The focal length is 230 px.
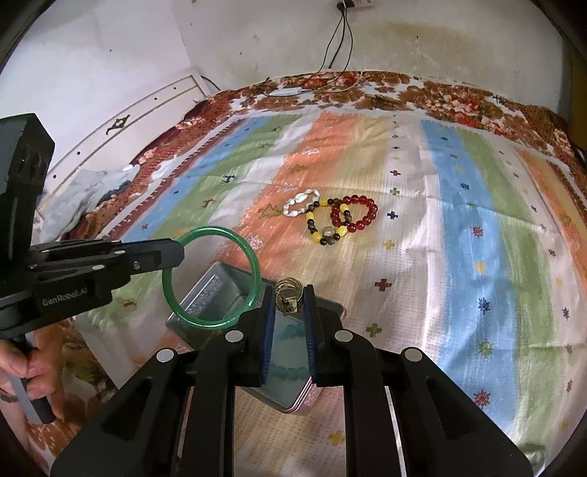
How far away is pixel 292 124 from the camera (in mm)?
613

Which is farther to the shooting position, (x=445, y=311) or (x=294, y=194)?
(x=294, y=194)

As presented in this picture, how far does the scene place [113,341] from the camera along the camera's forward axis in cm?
22.5

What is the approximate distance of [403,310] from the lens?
0.212 metres

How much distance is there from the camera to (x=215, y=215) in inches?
15.18

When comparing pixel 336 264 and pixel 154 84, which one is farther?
pixel 154 84

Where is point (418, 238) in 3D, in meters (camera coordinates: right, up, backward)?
(0.170, 0.003, -0.273)

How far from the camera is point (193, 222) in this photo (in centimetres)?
38.6

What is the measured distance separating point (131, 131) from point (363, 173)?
1.029 m

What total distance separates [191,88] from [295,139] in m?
0.975

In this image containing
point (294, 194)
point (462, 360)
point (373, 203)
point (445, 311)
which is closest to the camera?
point (462, 360)

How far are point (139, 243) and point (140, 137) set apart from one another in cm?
103.4

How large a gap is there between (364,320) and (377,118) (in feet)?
1.933

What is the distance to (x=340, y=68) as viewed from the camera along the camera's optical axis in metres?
0.809

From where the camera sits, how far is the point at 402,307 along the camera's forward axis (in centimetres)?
21.5

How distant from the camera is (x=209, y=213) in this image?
39.5cm

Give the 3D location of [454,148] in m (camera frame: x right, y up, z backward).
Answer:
(0.395, 0.225, -0.412)

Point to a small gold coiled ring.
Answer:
[288, 292]
